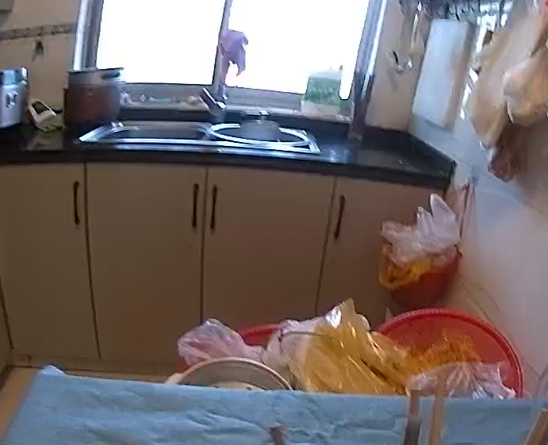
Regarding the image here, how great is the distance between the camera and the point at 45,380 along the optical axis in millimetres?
498

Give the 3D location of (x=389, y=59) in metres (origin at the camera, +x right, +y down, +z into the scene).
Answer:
(0.403, -0.629, 1.747)

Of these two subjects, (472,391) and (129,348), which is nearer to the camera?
(472,391)

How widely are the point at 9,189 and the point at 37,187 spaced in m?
0.103

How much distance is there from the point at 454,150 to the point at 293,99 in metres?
0.757

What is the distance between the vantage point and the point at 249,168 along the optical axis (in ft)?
4.516

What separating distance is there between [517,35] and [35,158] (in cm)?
130.9

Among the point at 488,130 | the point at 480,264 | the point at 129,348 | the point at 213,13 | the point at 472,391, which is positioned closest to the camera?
the point at 472,391

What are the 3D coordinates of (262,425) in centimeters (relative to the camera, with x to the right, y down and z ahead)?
(-1.7, 20.4, 46.7)

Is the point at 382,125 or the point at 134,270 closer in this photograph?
the point at 134,270

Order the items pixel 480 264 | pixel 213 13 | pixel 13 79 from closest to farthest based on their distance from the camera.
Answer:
1. pixel 480 264
2. pixel 13 79
3. pixel 213 13

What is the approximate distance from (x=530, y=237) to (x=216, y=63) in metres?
1.293

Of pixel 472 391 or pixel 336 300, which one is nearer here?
pixel 472 391

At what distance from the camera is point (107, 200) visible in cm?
139.0

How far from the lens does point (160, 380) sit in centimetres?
158.0

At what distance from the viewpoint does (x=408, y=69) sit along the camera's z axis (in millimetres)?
1699

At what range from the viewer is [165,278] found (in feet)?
4.857

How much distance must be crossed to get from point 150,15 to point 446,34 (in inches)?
44.72

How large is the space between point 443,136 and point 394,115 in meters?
0.385

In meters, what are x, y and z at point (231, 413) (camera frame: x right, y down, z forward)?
(-0.049, 0.194, 0.479)

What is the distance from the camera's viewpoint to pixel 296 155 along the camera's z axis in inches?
54.85

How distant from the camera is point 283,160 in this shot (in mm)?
1370

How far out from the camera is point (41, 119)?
5.479ft
